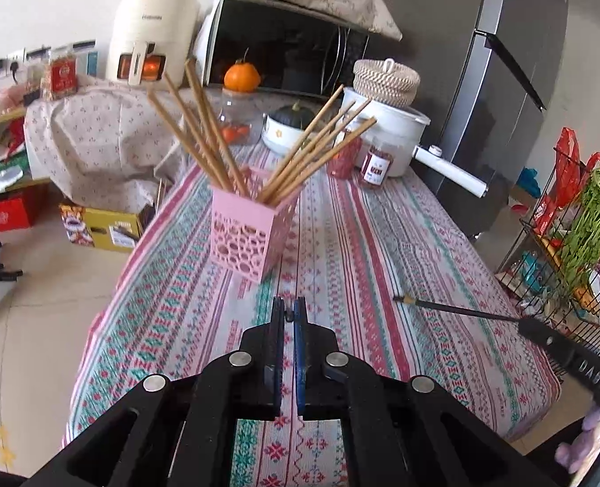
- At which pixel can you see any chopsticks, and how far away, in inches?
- [220, 135], 8.4 in
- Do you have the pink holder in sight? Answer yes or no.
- Yes
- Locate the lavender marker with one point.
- This photo doesn't show any lavender marker.
